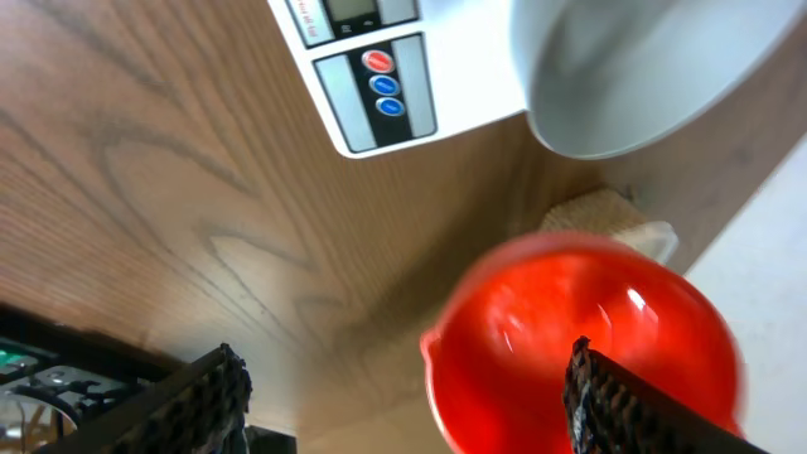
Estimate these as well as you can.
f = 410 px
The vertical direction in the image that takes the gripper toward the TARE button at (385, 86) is up.
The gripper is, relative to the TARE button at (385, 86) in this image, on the right.
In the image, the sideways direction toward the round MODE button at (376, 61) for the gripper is left.
